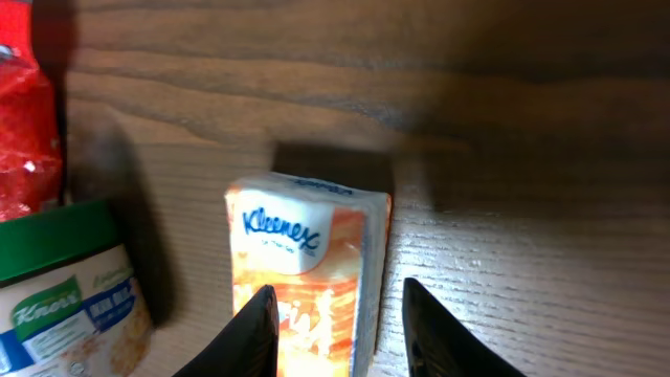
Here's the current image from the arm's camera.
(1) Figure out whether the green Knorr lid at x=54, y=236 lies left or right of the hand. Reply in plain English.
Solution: In the photo, the green Knorr lid at x=54, y=236 is found to the left of the gripper.
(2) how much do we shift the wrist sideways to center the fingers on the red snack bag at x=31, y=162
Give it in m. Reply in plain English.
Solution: Taken left-right from the claw, the red snack bag at x=31, y=162 is located 0.160 m to the left.
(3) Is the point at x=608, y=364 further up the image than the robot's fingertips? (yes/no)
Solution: No.
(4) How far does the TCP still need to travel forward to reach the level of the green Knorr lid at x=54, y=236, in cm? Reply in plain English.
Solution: For the fingertips to be even with the green Knorr lid at x=54, y=236, the arm must advance 4.9 cm.
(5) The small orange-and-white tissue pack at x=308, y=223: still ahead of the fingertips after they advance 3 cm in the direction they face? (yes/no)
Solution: no
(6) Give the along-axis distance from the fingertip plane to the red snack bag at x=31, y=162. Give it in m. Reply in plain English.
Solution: Looking down the gripper's axis, the fingertips are behind the red snack bag at x=31, y=162 by 0.095 m.
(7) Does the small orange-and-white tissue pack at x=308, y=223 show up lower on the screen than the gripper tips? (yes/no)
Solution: No.
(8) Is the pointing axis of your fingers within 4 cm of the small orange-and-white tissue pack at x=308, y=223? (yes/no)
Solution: yes
